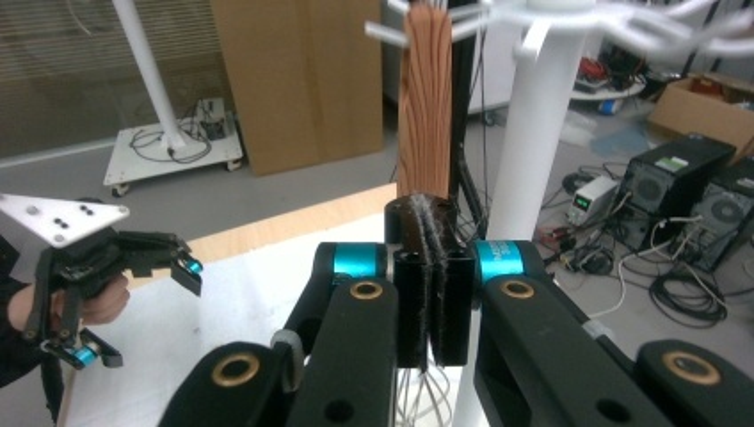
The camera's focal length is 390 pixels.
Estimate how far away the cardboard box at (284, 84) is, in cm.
190.1
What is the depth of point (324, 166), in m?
2.082
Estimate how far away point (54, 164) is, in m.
2.183
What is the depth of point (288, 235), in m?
0.691
